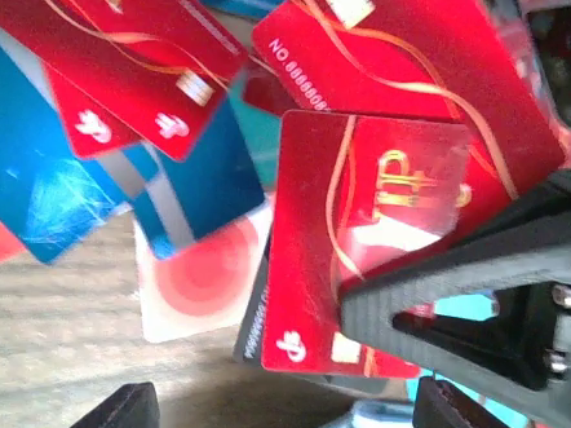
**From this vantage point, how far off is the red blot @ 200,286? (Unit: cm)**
20.9 centimeters.

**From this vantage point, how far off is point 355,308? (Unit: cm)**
15.3 centimeters.

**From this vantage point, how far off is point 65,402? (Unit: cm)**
18.6 centimeters.

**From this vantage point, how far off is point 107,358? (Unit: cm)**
19.3 centimeters.

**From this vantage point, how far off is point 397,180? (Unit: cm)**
15.0 centimeters.

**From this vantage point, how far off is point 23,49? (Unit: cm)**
16.3 centimeters.

